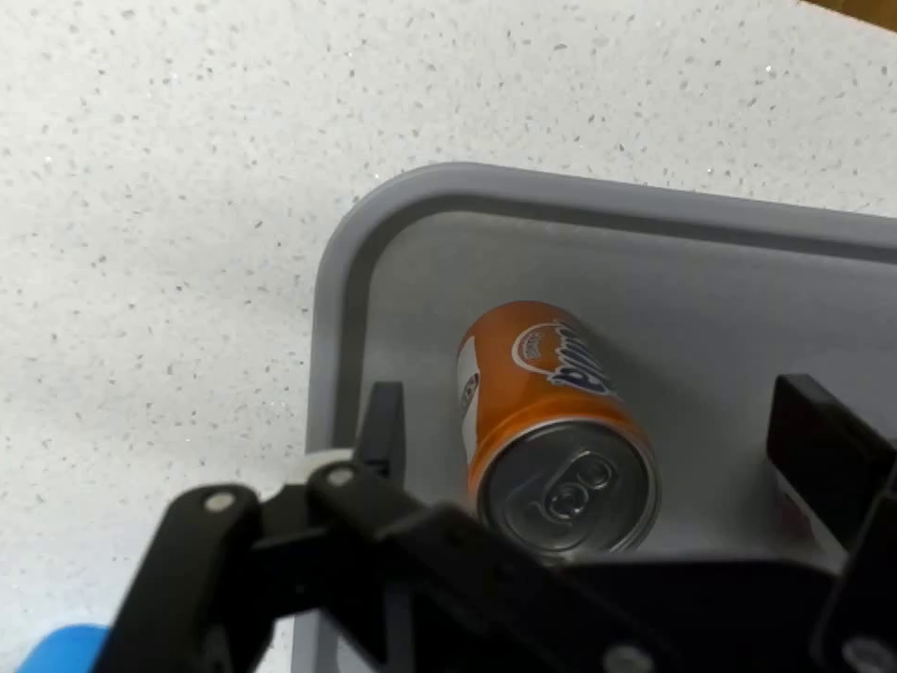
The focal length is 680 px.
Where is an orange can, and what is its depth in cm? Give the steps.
Location: (559, 451)
Endpoints: (465, 444), (630, 414)
Span in pixels = sqrt((630 - 465)^2 + (444 - 414)^2) = 168 px
Real span: about 5.0 cm
Distance from the camera = focal length * real span / span in pixels = 680 * 5.0 / 168 = 20.2 cm
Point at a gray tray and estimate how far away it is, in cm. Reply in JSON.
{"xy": [729, 293], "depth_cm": 28.8}
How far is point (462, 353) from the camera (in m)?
0.27
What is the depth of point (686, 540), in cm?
33.1
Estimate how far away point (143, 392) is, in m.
0.29
